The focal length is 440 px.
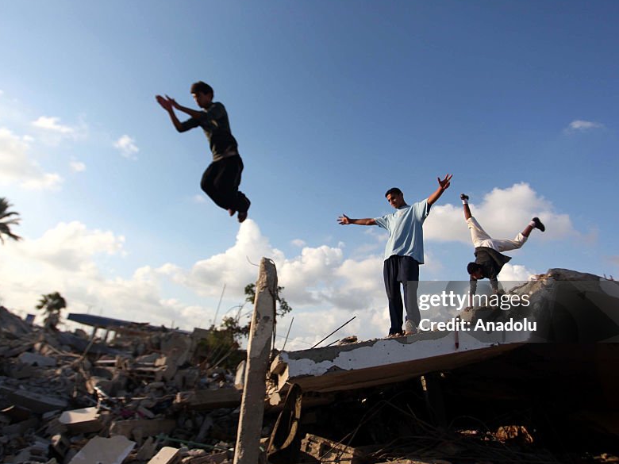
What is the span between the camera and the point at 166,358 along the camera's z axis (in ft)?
37.2

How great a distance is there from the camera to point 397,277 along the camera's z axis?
4885 mm

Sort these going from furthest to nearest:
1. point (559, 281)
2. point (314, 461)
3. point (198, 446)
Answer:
point (198, 446) → point (314, 461) → point (559, 281)

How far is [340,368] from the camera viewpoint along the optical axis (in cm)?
387

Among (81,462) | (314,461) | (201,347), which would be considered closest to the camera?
(314,461)

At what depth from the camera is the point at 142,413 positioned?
27.3ft

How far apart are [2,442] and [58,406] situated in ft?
4.98

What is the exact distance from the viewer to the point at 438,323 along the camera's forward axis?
4.45 m

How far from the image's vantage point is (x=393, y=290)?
488 centimetres

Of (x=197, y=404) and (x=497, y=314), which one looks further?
(x=197, y=404)

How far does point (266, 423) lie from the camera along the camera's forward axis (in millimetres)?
7319

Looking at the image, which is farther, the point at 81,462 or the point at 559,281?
the point at 81,462

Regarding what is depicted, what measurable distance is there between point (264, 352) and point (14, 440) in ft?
21.5

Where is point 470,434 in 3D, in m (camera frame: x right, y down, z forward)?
(2.08, 2.62, 5.62)

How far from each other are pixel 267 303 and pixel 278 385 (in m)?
0.84

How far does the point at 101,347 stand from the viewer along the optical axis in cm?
1634

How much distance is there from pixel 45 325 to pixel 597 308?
1866 cm

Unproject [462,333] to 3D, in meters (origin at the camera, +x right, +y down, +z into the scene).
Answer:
(1.42, 0.94, 4.00)

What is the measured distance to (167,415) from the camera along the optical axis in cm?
839

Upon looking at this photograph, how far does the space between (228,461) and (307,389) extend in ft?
5.03

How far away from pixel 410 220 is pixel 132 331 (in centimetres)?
1696

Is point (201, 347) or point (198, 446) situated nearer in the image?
point (198, 446)

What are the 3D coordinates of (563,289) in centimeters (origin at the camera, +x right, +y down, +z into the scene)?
(224, 51, 377)
